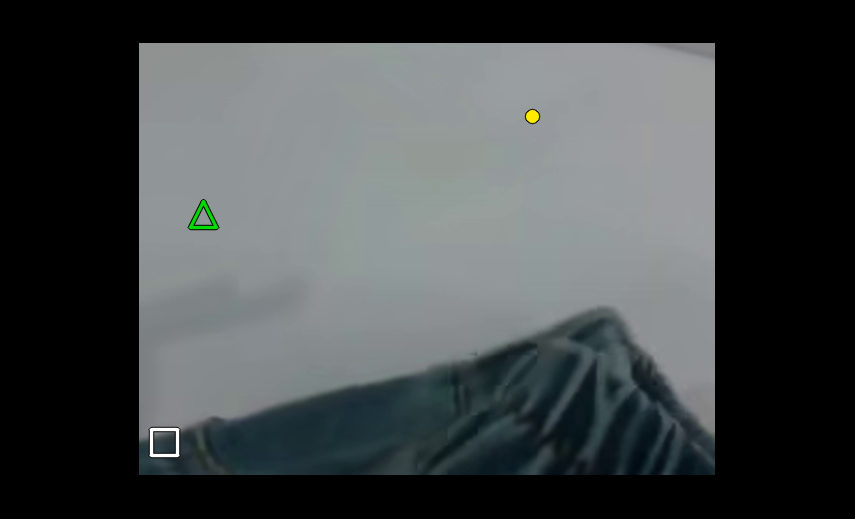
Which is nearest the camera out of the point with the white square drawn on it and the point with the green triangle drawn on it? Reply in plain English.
The point with the white square drawn on it sits closer.

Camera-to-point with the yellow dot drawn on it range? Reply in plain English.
Somewhere near 411 mm.

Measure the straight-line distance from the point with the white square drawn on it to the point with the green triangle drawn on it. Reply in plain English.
About 119 mm.

